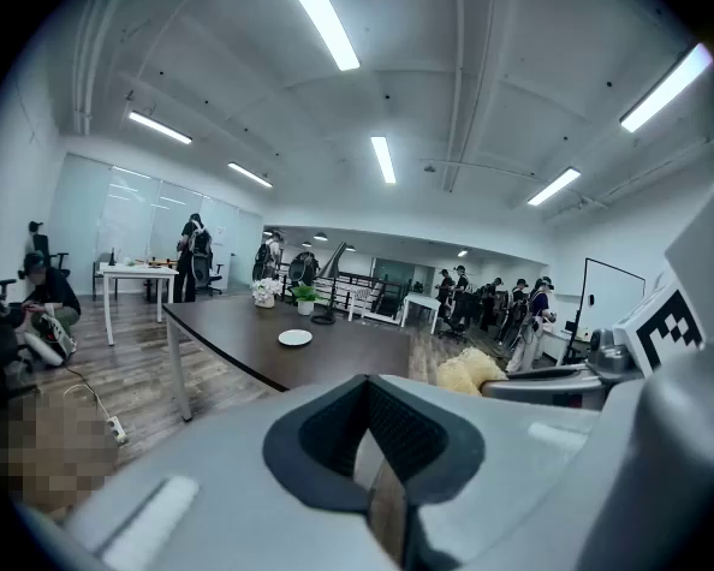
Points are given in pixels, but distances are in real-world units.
Please give distance of the spot at pixel (498, 195) from the spot at pixel (322, 231).
4.62m

Please give distance of the spot at pixel (311, 200) from the spot at pixel (525, 362).
5.72m

Please give distance of the spot at pixel (368, 198) from the spot at pixel (216, 331).
4.31m

How far off is the spot at pixel (216, 331) from whoever took this picture?
0.64m

What's the distance to the spot at pixel (498, 195) from the camera position?
3.22m

How far does the camera sit from the spot at pixel (322, 231)?
5.14m

distance from camera to the spot at pixel (311, 200)?
4.67m

Which is closest to the camera between the spot at pixel (368, 198) and the spot at pixel (525, 362)?
The spot at pixel (525, 362)

